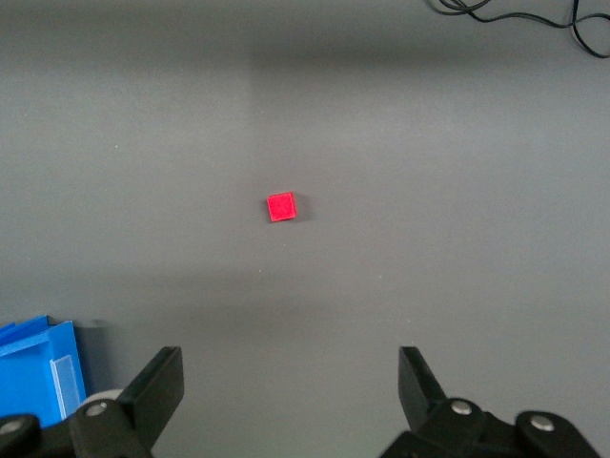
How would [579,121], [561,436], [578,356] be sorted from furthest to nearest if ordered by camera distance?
1. [578,356]
2. [579,121]
3. [561,436]

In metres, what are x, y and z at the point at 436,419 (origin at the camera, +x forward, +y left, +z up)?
(0.101, -0.036, -0.052)

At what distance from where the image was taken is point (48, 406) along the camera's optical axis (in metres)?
0.585

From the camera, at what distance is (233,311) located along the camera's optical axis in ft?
1.962

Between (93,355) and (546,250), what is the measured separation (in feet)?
2.471

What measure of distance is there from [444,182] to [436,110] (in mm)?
107

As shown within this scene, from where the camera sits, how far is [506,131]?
1.769 feet

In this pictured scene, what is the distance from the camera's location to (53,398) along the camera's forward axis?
0.579m

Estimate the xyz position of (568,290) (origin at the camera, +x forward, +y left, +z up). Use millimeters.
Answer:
(569, -407, -94)

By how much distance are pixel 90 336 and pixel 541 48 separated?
830mm

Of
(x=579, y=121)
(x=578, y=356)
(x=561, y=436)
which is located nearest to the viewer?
(x=561, y=436)

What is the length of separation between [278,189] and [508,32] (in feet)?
1.308

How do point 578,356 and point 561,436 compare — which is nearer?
point 561,436

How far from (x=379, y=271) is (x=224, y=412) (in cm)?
35.7

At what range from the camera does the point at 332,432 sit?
2.037 ft

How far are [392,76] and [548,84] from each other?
0.738ft

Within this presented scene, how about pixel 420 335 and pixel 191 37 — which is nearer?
pixel 191 37

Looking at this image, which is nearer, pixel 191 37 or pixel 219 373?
pixel 191 37

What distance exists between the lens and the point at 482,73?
53.0 centimetres

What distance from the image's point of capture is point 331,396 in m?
0.612

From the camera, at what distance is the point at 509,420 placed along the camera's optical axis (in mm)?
603

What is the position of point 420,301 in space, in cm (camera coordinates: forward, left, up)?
(58.2, -17.9, -11.1)

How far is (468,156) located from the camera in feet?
1.794
